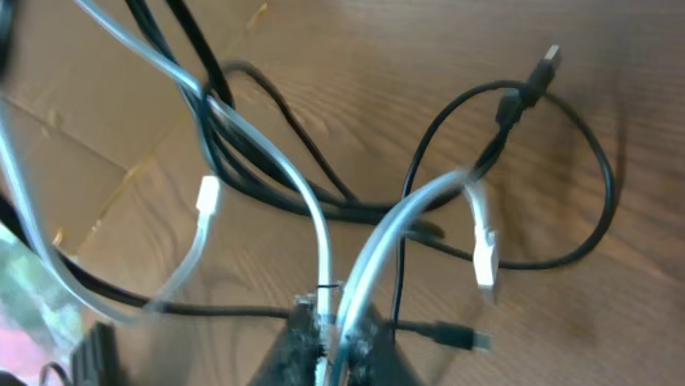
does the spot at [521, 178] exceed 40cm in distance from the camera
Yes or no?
No

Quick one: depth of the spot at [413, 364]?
28.0cm

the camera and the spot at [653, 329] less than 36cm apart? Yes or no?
Yes

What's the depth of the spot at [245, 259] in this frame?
45.9cm

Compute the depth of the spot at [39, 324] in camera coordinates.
87.2cm

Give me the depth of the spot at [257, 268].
43.9cm

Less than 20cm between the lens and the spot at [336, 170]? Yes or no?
No

